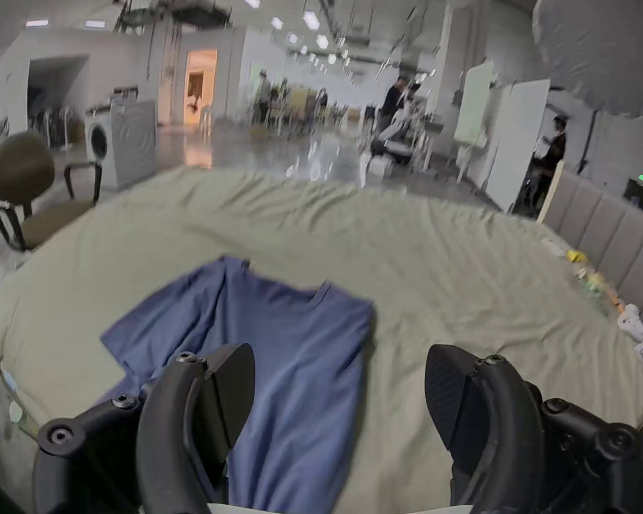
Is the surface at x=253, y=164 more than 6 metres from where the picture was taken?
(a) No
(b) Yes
(a)
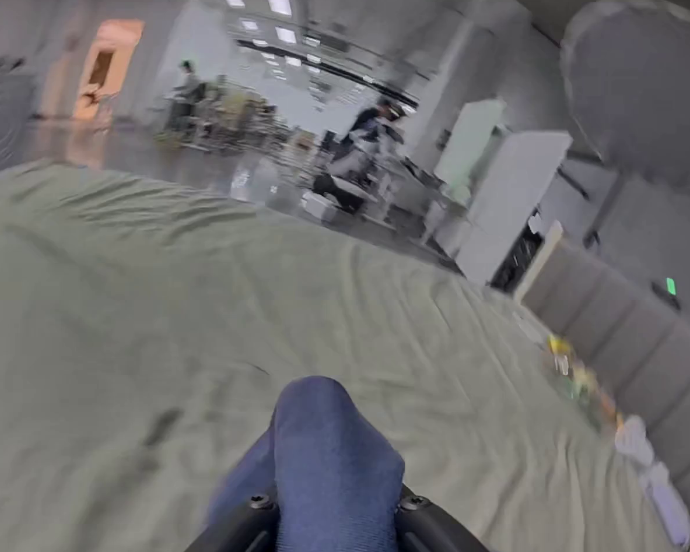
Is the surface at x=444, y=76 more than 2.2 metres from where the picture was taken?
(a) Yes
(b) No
(a)
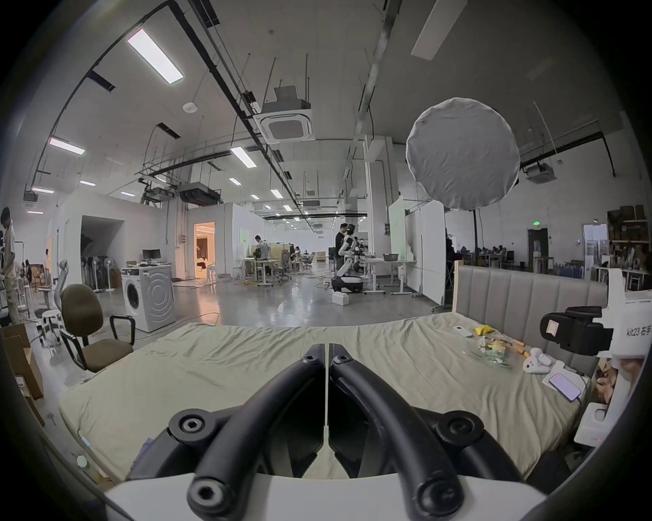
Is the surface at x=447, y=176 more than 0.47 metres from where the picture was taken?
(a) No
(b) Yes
(b)
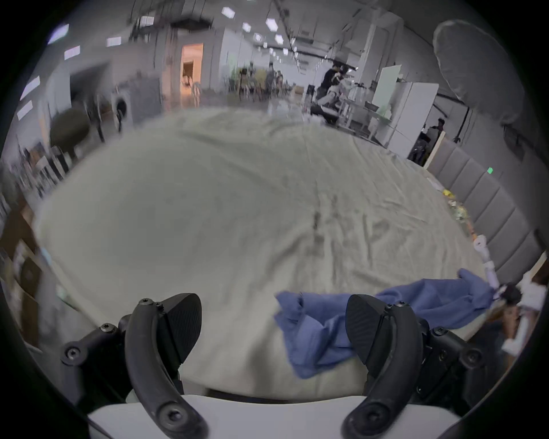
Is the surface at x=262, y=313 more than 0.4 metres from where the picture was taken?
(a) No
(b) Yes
(a)
